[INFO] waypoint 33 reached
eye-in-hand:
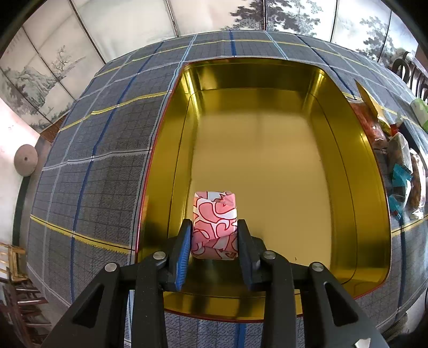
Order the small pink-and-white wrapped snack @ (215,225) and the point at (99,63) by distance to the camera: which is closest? the small pink-and-white wrapped snack @ (215,225)
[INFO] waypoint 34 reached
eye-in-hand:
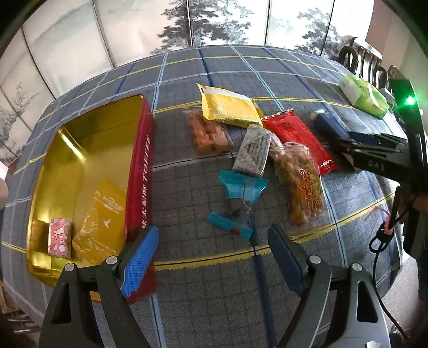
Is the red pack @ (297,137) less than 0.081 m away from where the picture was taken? no
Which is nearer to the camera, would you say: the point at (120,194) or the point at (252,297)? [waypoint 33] the point at (252,297)
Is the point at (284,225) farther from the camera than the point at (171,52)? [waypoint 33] no
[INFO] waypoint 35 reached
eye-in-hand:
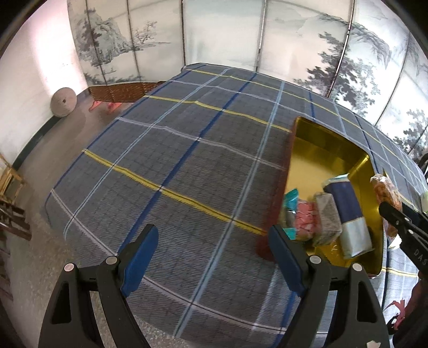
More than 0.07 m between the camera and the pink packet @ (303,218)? yes
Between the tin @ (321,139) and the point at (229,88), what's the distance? 0.273 m
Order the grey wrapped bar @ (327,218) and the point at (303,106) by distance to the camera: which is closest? the grey wrapped bar @ (327,218)
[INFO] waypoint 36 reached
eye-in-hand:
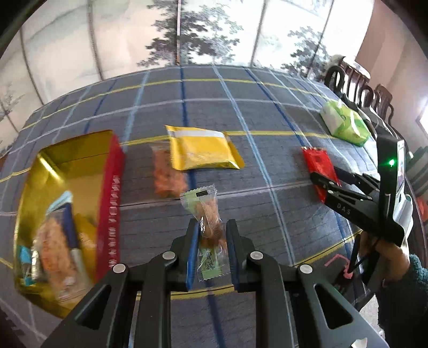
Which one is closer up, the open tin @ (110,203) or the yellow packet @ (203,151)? the open tin
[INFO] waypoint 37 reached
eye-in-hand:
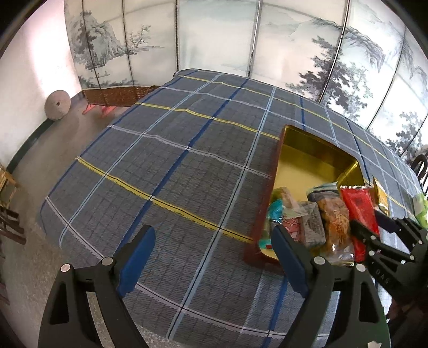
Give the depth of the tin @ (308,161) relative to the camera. 0.279 m
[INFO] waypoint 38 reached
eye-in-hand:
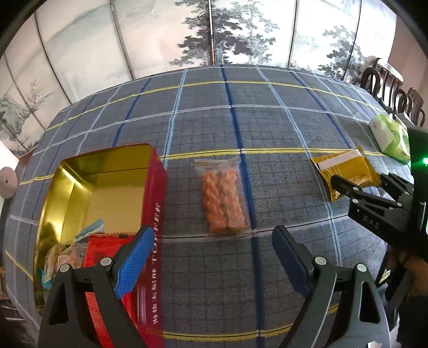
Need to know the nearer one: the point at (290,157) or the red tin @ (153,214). the red tin @ (153,214)
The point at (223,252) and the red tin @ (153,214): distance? 0.077 m
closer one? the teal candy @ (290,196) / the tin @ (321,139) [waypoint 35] the teal candy
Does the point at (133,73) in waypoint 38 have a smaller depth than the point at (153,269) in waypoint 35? no
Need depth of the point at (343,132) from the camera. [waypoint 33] 0.127 m
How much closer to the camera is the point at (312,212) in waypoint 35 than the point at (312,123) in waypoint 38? 0.076 m
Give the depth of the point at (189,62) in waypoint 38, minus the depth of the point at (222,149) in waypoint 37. 0.443 m
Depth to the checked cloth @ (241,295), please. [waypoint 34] 0.119 m
